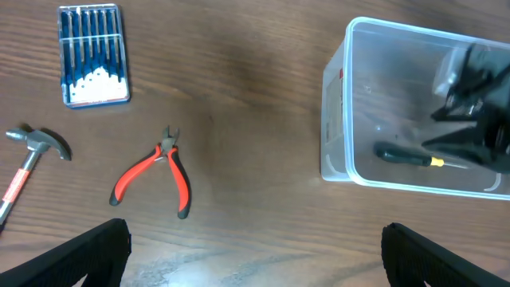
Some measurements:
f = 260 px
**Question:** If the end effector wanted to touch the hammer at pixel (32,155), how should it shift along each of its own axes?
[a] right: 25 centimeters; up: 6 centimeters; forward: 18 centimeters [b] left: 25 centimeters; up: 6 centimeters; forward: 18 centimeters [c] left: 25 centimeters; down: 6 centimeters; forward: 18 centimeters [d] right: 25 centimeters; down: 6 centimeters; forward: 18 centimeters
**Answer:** c

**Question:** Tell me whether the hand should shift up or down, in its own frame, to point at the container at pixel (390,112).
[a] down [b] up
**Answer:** a

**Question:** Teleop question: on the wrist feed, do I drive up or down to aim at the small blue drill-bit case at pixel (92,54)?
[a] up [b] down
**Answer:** a

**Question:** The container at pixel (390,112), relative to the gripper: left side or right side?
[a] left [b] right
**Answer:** b

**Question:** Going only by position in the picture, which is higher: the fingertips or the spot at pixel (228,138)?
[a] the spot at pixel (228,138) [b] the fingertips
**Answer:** a

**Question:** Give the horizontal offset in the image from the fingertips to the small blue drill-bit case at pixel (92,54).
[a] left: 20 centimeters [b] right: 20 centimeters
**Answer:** a

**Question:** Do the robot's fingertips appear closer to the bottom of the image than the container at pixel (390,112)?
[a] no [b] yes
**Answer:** b

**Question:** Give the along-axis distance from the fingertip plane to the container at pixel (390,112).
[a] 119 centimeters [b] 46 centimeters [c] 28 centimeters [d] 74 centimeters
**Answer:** c

